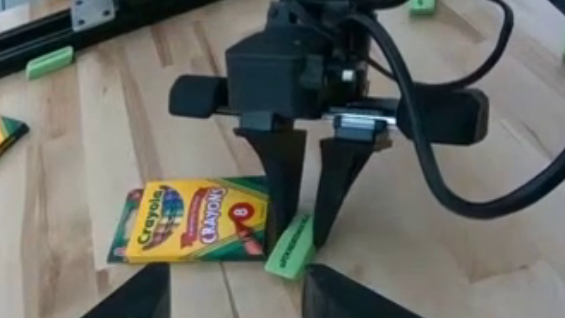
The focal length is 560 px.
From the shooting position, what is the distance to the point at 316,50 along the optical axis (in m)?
0.29

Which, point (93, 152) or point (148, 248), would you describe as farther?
point (93, 152)

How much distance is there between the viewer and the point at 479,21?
1.693 feet

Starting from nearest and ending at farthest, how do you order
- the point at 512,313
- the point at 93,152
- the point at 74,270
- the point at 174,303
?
the point at 512,313 < the point at 174,303 < the point at 74,270 < the point at 93,152

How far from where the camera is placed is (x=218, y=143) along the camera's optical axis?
45.3 centimetres

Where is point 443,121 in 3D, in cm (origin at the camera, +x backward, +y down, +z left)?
(-30.1, -1.9, -8.0)

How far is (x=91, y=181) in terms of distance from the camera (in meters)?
0.44

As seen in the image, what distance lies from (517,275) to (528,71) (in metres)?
0.19

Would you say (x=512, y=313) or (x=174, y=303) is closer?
(x=512, y=313)

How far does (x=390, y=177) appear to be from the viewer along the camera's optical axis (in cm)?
40.0

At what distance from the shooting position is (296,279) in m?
0.34

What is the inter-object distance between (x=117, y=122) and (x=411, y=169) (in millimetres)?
258

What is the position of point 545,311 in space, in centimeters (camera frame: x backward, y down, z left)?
(-31.6, 8.1, -13.6)

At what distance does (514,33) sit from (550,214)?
0.19 metres

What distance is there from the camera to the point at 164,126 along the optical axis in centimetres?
48.1

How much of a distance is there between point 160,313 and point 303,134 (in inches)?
11.44

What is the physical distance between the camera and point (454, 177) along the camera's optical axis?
1.287 ft

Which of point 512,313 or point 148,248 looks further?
point 148,248

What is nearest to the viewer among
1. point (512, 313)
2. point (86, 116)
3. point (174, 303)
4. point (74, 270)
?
point (512, 313)

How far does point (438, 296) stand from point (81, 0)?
0.52 metres

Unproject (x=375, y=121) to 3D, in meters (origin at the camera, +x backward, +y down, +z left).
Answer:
(-0.328, -0.021, -0.050)

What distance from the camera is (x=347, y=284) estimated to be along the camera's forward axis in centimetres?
9.7

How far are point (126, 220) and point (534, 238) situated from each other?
0.874ft
